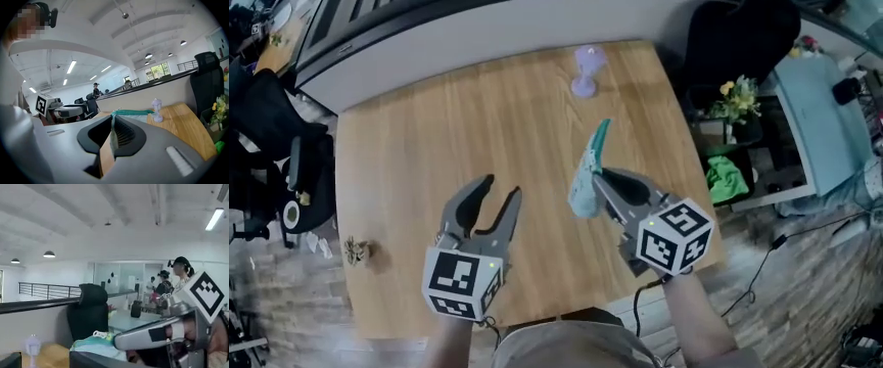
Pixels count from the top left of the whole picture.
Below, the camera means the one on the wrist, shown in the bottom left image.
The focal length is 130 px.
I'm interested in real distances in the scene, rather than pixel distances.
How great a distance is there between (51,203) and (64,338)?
172.83 inches

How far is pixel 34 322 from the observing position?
0.627 m

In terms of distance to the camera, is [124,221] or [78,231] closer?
[124,221]

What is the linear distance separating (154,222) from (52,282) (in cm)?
503.5

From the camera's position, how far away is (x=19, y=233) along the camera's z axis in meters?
4.752

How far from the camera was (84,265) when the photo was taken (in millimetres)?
5848

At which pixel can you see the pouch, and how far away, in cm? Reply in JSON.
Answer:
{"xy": [94, 344], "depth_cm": 20.4}

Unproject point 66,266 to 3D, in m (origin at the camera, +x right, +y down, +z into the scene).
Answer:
(-2.102, -0.477, 5.866)

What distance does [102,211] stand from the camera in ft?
15.911

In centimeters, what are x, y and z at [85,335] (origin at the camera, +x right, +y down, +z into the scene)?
(-18.6, 44.2, 92.5)

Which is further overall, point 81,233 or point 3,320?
point 81,233

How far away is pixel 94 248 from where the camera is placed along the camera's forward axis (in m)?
5.885

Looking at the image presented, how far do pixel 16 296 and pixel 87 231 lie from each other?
4642mm

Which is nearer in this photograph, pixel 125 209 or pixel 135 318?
pixel 135 318

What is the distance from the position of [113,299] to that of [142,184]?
3.068 meters

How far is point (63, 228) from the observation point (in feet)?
18.927

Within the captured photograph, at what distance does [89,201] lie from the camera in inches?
161.98

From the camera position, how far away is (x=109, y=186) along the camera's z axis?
344.3 cm
